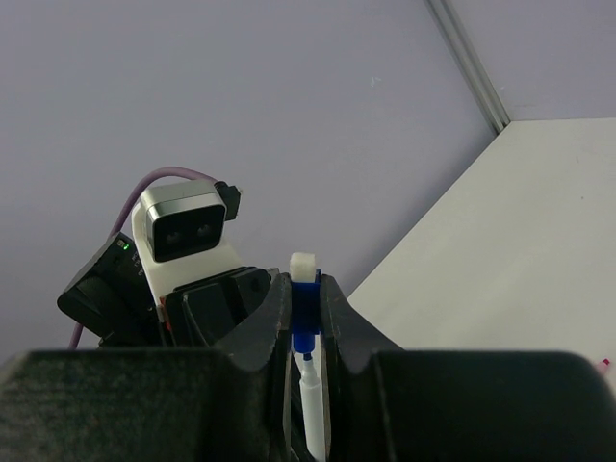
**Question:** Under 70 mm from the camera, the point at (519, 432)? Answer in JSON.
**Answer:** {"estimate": true}

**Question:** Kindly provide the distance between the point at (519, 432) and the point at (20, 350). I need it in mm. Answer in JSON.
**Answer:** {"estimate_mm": 775}

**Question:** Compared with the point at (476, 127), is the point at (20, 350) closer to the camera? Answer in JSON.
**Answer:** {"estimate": true}

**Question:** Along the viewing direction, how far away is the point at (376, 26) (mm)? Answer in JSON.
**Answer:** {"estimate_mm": 690}

